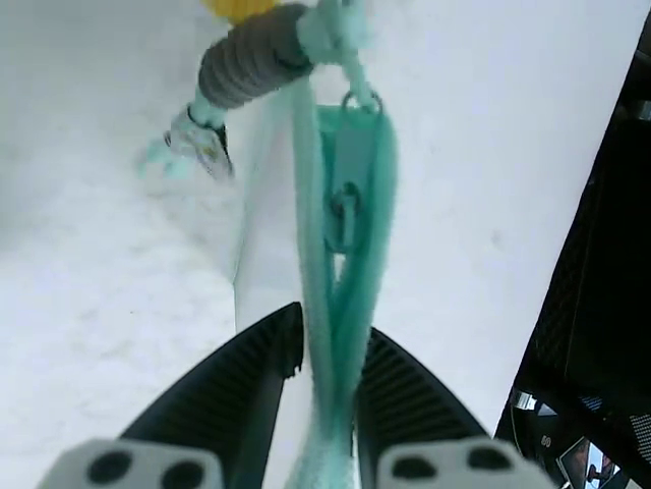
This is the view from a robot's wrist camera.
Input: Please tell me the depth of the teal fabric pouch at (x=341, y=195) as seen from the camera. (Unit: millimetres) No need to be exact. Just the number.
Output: 116
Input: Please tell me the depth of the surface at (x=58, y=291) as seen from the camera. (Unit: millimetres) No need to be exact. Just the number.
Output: 267
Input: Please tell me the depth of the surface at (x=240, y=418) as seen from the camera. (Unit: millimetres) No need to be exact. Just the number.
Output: 91
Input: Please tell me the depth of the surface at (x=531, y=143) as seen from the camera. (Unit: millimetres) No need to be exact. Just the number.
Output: 448
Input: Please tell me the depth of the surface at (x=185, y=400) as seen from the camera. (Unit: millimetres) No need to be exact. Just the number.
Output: 94
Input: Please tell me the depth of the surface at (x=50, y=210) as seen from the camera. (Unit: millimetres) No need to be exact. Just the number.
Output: 251
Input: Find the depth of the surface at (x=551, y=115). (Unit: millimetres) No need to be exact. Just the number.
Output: 451
